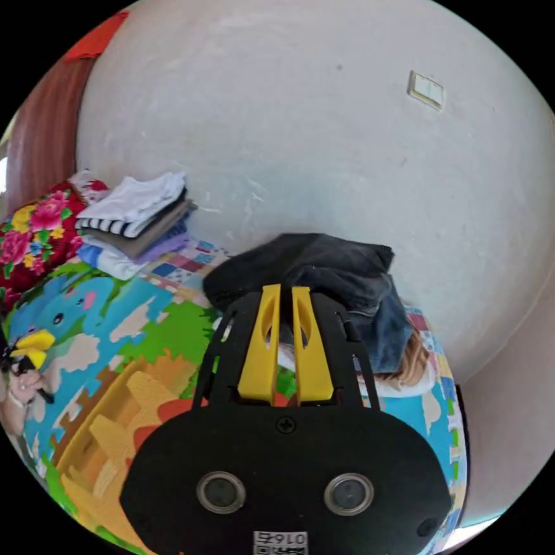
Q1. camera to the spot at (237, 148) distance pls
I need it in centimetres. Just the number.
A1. 68.0

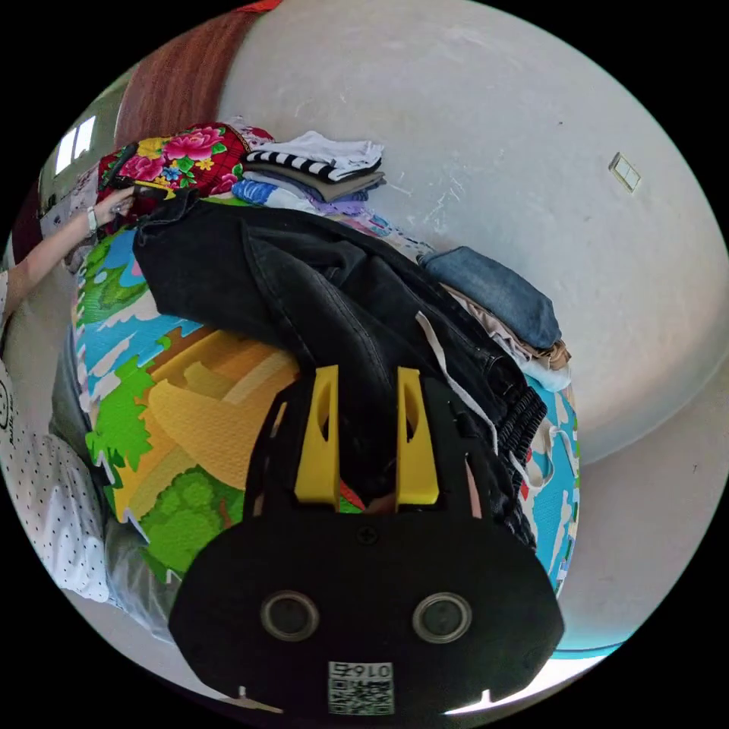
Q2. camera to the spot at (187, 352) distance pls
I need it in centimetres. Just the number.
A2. 29.6

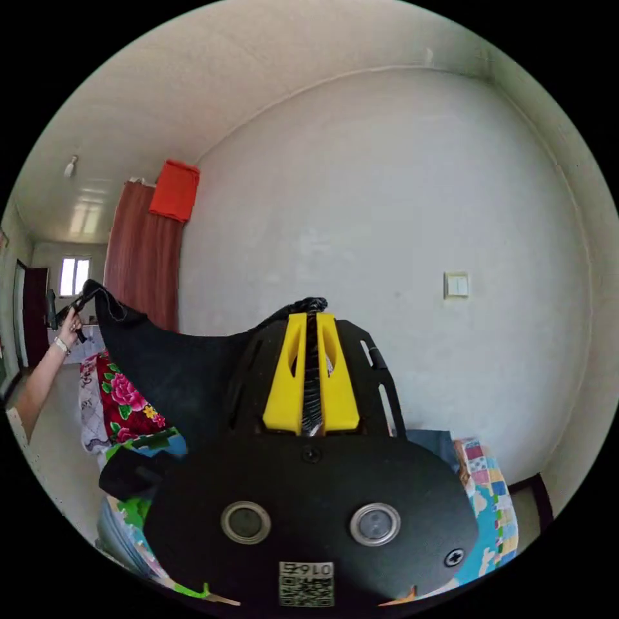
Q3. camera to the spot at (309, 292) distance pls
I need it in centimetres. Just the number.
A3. 97.6

